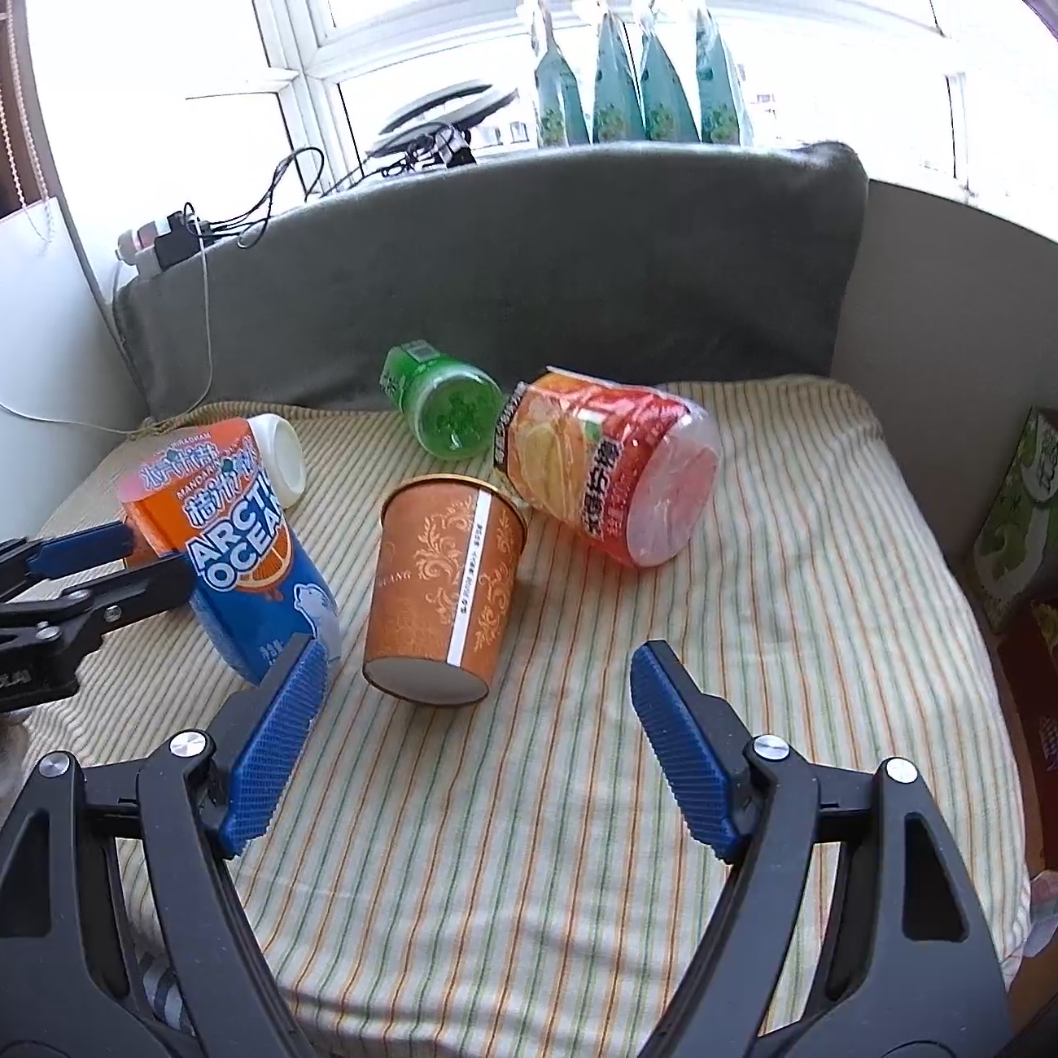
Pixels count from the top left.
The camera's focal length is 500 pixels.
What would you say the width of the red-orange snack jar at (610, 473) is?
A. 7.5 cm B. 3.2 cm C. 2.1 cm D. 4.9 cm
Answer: A
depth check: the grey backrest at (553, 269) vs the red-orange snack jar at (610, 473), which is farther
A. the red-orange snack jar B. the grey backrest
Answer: B
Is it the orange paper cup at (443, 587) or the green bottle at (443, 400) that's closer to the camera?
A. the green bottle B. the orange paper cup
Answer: B
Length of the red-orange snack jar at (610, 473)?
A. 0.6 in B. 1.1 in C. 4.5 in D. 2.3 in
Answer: C
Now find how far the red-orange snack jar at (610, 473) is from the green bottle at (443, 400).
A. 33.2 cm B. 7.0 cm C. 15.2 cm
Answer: C
